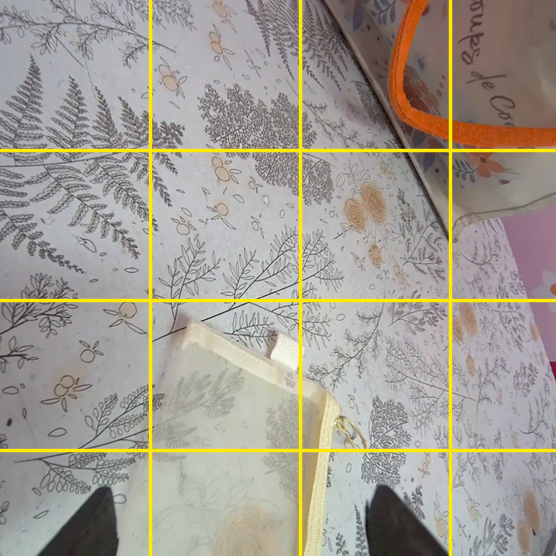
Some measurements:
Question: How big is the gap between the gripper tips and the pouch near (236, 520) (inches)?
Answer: 4.3 inches

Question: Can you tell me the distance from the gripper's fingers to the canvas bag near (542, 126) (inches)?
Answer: 13.1 inches

